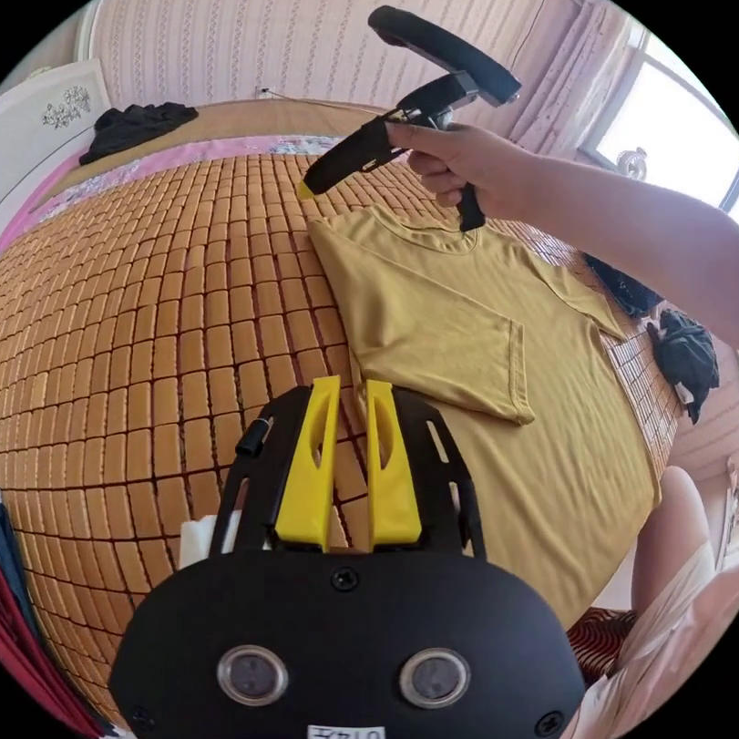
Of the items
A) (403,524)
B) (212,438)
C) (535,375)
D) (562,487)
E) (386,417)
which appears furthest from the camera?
(535,375)

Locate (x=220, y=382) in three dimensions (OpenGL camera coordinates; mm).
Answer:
(-113, -9, -176)

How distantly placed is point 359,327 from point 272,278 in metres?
0.10

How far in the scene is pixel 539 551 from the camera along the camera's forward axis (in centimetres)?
16.9

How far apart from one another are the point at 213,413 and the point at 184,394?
3.0 cm

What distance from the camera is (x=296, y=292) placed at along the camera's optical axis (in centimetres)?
22.9

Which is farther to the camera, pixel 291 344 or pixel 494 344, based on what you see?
pixel 494 344

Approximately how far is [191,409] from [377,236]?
283 mm

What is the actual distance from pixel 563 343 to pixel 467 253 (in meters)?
0.19

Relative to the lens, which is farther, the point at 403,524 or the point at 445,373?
the point at 445,373

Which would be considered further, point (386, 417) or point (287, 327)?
point (287, 327)

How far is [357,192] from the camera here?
36.7cm

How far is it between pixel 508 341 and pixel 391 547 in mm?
283

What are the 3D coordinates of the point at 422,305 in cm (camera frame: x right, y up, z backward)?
(5.6, 6.7, -26.4)

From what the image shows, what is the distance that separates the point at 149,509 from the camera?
0.12 meters

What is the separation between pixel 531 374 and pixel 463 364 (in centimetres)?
9.8

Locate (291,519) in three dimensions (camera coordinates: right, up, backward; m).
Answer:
(-0.021, -0.040, -0.060)

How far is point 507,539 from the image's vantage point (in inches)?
6.67

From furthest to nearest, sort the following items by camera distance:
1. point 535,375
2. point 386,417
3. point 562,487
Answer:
point 535,375
point 562,487
point 386,417

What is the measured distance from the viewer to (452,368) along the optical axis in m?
0.23

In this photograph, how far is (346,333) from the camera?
0.720 feet

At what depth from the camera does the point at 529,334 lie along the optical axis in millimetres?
298

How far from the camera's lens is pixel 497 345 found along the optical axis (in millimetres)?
269
